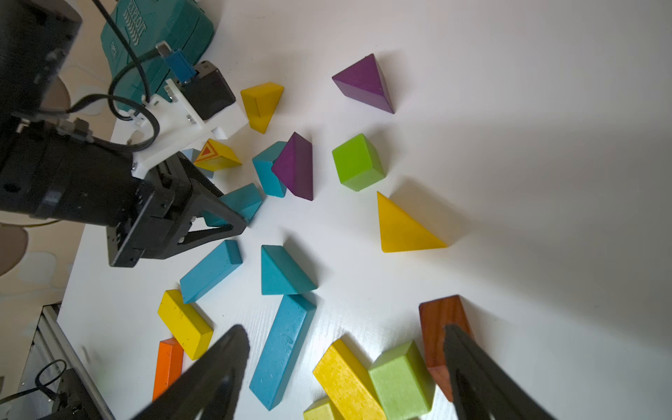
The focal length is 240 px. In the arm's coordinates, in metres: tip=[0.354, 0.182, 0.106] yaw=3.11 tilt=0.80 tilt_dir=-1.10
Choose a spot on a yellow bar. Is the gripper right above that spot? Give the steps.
Yellow bar: pixel (345, 378)
Going straight down, the gripper lands at: (398, 303)
Offset right in the picture ≈ -0.040 m
Offset up in the picture ≈ -0.052 m
Picture right, in the arm's axes = (cos(yaw), sin(yaw)) = (cos(3.11), sin(3.11)) = (-1.000, 0.032)
Picture up, in the arm's axes = (-sin(yaw), cos(yaw)) = (-0.032, -1.000)
Move = offset right · picture right + offset up · picture up = -0.040 · (-1.000, 0.032) + (-0.052) · (-0.032, -1.000) = (0.042, 0.051) m
New position = tip + move = (0.354, 0.182) + (0.042, 0.051) = (0.396, 0.233) m
Length of the move = √(0.042² + 0.051²) = 0.066 m
Lined up (within 0.02 m)? 0.066 ≥ 0.02, so no
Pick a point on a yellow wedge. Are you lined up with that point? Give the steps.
Yellow wedge: pixel (404, 225)
Going straight down, the gripper lands at: (398, 303)
Offset right in the picture ≈ 0.012 m
Offset up in the picture ≈ 0.052 m
Picture right, in the arm's axes = (cos(yaw), sin(yaw)) = (cos(3.11), sin(3.11)) = (-1.000, 0.032)
Picture up, in the arm's axes = (-sin(yaw), cos(yaw)) = (-0.032, -1.000)
Move = offset right · picture right + offset up · picture up = 0.012 · (-1.000, 0.032) + 0.052 · (-0.032, -1.000) = (-0.014, -0.052) m
New position = tip + move = (0.354, 0.182) + (-0.014, -0.052) = (0.340, 0.130) m
Length of the move = √((-0.014)² + (-0.052)²) = 0.054 m
Lined up (within 0.02 m)? 0.054 ≥ 0.02, so no
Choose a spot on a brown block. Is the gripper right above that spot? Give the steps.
Brown block: pixel (436, 328)
Going straight down, the gripper lands at: (398, 303)
Offset right in the picture ≈ 0.027 m
Offset up in the picture ≈ -0.010 m
Picture right, in the arm's axes = (cos(yaw), sin(yaw)) = (cos(3.11), sin(3.11)) = (-1.000, 0.032)
Picture up, in the arm's axes = (-sin(yaw), cos(yaw)) = (-0.032, -1.000)
Move = offset right · picture right + offset up · picture up = 0.027 · (-1.000, 0.032) + (-0.010) · (-0.032, -1.000) = (-0.027, 0.011) m
New position = tip + move = (0.354, 0.182) + (-0.027, 0.011) = (0.327, 0.193) m
Length of the move = √((-0.027)² + 0.011²) = 0.029 m
Lined up (within 0.02 m)? 0.029 ≥ 0.02, so no
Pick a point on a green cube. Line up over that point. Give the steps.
Green cube: pixel (357, 162)
Going straight down, the gripper lands at: (398, 303)
Offset right in the picture ≈ -0.021 m
Offset up in the picture ≈ 0.099 m
Picture right, in the arm's axes = (cos(yaw), sin(yaw)) = (cos(3.11), sin(3.11)) = (-1.000, 0.032)
Picture up, in the arm's axes = (-sin(yaw), cos(yaw)) = (-0.032, -1.000)
Move = offset right · picture right + offset up · picture up = -0.021 · (-1.000, 0.032) + 0.099 · (-0.032, -1.000) = (0.018, -0.100) m
New position = tip + move = (0.354, 0.182) + (0.018, -0.100) = (0.372, 0.082) m
Length of the move = √(0.018² + (-0.100)²) = 0.102 m
Lined up before the move (within 0.02 m)? 0.102 ≥ 0.02, so no
